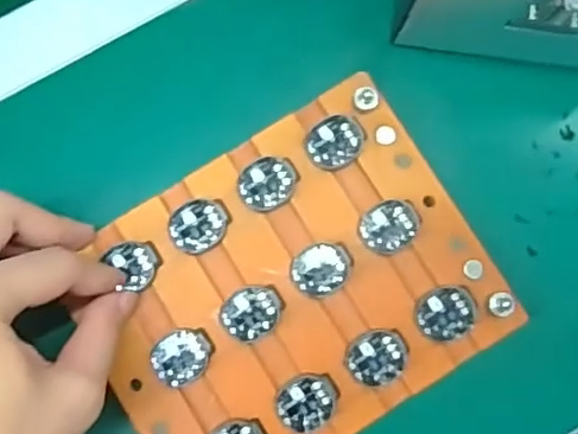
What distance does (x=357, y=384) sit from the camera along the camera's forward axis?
32.0 centimetres

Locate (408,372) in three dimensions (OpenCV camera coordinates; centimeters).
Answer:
(5.8, 7.5, 32.2)

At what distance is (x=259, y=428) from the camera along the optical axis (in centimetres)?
31.4

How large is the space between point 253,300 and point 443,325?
92 mm

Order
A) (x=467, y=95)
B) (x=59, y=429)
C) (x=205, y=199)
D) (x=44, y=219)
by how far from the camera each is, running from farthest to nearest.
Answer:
(x=467, y=95) > (x=205, y=199) > (x=44, y=219) > (x=59, y=429)

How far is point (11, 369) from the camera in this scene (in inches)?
9.20

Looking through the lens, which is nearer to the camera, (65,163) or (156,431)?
(156,431)

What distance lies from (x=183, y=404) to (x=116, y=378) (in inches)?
1.35

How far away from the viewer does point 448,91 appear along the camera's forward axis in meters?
0.363

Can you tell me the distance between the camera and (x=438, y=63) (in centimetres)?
36.4

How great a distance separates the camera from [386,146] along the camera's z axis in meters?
0.333

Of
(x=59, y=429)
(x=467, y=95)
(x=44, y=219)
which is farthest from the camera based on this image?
(x=467, y=95)

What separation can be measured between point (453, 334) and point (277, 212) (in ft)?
0.341

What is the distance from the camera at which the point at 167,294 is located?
32.1cm

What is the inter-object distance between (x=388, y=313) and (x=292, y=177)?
82 millimetres

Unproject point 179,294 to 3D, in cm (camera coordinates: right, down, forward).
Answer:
(-5.3, 3.8, 32.2)

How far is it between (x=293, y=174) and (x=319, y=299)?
0.206 feet

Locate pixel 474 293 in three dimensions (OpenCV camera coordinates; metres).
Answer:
(0.090, 0.037, 0.325)

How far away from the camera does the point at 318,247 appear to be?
32.6 cm

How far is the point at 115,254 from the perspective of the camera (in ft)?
1.051

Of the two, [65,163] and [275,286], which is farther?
[65,163]

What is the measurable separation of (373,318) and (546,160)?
12.6cm

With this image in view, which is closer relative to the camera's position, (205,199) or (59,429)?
(59,429)
